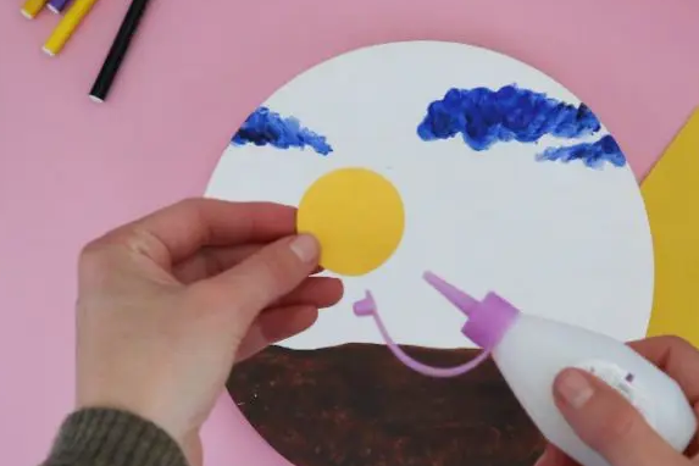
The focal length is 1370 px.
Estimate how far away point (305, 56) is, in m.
0.779
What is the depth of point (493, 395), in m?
0.735
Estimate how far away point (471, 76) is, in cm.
75.6
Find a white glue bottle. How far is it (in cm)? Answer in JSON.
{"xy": [547, 360], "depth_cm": 59.8}
